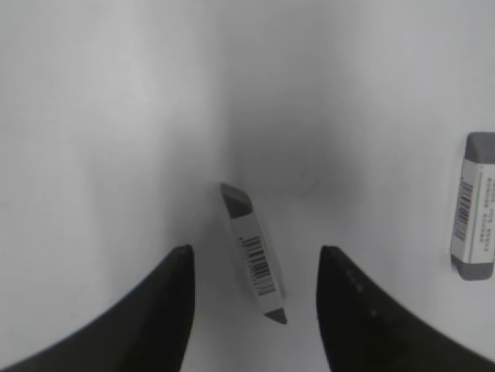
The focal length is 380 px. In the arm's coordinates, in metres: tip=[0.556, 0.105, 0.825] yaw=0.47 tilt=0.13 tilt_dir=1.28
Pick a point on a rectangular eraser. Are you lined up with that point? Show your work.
Rectangular eraser: pixel (473, 239)
Going straight down, the gripper lands at: (246, 236)
Offset right in the image ~ 0.101 m
Offset up in the image ~ -0.006 m
Image right, in the arm's axes = (cos(yaw), sin(yaw)) = (cos(0.47), sin(0.47)) = (0.892, 0.453)
Image up, in the arm's axes = (-sin(yaw), cos(yaw)) = (-0.453, 0.892)
Move = offset right * image right + offset up * image up = 0.101 * (0.892, 0.453) + (-0.006) * (-0.453, 0.892) = (0.093, 0.040) m
Target = tip + move = (0.556, 0.105) + (0.093, 0.040) = (0.649, 0.145) m
Distance to move = sqrt(0.093**2 + 0.040**2) = 0.101 m
Lined up (within 0.02 m)? 0.101 >= 0.02, so no
